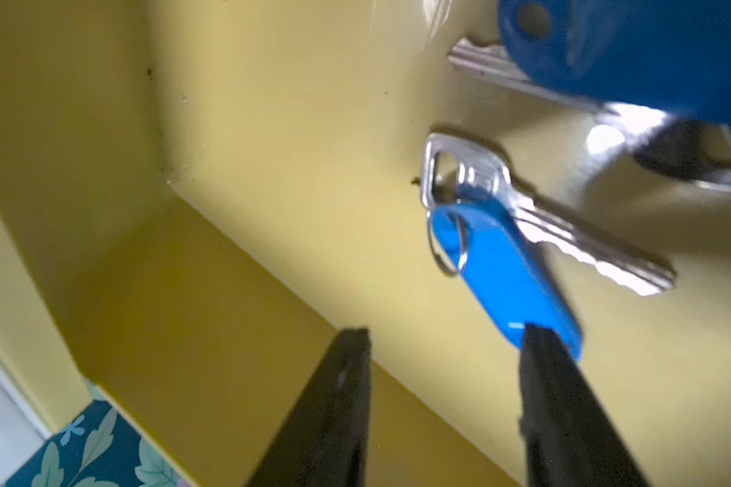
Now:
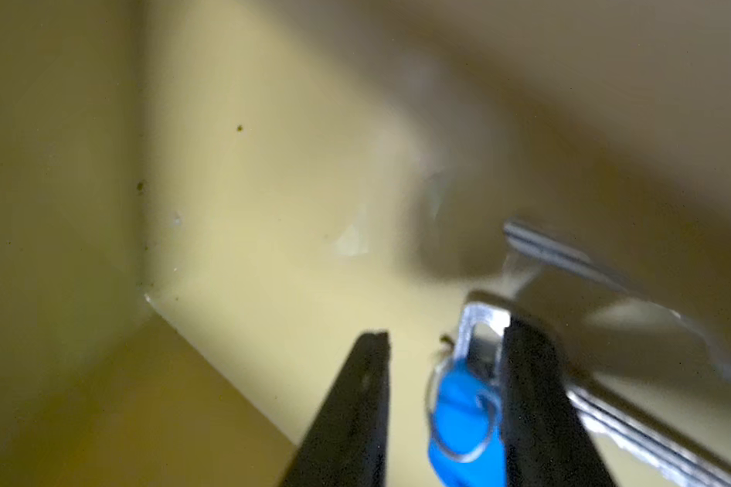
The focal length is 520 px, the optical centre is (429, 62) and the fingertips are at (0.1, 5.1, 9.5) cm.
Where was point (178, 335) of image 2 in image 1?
[196, 218]
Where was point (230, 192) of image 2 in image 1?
[225, 69]
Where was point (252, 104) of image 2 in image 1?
out of view
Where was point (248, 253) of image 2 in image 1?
[251, 132]
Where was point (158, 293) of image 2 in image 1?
[177, 176]
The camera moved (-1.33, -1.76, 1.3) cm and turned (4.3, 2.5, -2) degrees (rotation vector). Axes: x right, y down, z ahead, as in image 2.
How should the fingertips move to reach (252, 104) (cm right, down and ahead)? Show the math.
Same point in image 1: out of view, so can't triangulate
Depth ≈ 10.6 cm
Right of the camera = (x - centre x) × depth / focal length = (252 - 429) × 10.6 / 520 = -3.6 cm
Down from the camera = (y - centre y) × depth / focal length = (104 - 62) × 10.6 / 520 = 0.9 cm
From the fingertips = (right, down, depth) - fingertips = (-3.6, 0.9, 10.6) - (0.1, 5.1, 9.5) = (-3.7, -4.2, 1.1) cm
If I closed now, would that point be between the fingertips? no
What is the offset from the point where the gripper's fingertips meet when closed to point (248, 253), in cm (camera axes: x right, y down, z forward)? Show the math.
Same point in image 1: (251, 132)
Lens distortion: small
With the camera's turn undone = (251, 132) rotated by (-4.3, -2.5, 2) degrees = (220, 167)
Parallax in y = 167 - 253 = -86 px
Pixels from centre = 167 - 62 = 105 px
Depth = (focal length × move down - pixels from centre × move ahead) / parallax = (520 × (-1.76) - 105 × 1.3) / (-86) = (-915.2 - 136.5) / (-86) = -1051.7 / (-86) = 12.2 cm
Right of the camera ≈ -4.3 cm
Down from the camera ≈ 4.2 cm
From the fingertips = (right, down, depth) - fingertips = (-4.3, 4.2, 12.2) - (0.1, 5.1, 9.5) = (-4.4, -0.9, 2.7) cm
If I closed now, would that point be between the fingertips? no
